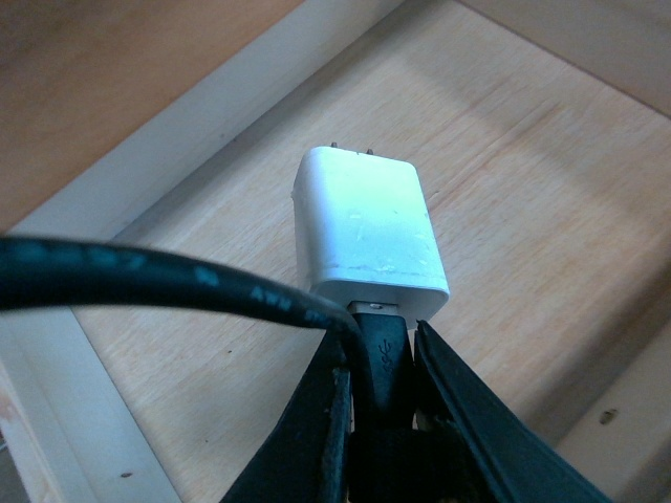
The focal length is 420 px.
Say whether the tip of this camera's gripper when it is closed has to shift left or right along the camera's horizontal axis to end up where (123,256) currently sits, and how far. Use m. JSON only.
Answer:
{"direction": "left", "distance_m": 0.031}

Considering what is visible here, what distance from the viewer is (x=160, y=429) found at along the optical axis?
0.220 metres

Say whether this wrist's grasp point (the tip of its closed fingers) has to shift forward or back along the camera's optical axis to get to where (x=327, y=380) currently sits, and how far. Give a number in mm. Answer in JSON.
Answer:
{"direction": "back", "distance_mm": 24}

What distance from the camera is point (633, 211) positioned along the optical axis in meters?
0.228

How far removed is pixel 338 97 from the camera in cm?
29.4

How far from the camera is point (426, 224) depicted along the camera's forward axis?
117mm

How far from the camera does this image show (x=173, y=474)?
20.9 centimetres

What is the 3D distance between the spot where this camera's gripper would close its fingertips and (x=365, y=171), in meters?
0.053

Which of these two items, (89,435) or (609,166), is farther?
(609,166)

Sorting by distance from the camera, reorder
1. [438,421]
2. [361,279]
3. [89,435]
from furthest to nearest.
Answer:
[89,435]
[361,279]
[438,421]

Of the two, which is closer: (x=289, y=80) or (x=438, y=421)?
(x=438, y=421)

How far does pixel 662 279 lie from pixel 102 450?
282 millimetres

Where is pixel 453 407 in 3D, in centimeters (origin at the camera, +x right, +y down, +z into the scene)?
(2.0, 2.5, 7.0)

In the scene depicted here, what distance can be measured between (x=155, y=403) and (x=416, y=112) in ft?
0.786

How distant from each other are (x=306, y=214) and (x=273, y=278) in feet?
0.455

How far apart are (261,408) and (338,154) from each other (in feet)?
0.478

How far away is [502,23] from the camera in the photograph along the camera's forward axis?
294 mm

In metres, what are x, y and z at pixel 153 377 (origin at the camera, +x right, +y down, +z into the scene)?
(-0.101, 0.067, 0.232)

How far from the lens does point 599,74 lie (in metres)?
0.263

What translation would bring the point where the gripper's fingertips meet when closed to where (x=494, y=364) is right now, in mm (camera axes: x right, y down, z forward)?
(71, 32, 107)

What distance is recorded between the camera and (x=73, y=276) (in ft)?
0.129

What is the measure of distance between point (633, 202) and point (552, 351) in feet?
0.326

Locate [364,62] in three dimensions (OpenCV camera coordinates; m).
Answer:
(0.021, -0.143, 0.304)

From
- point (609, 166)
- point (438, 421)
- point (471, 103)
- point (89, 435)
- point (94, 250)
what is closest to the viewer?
point (94, 250)

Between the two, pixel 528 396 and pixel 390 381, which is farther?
pixel 528 396

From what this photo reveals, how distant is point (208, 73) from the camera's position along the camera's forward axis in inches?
6.85

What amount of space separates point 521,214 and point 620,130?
8.3 centimetres
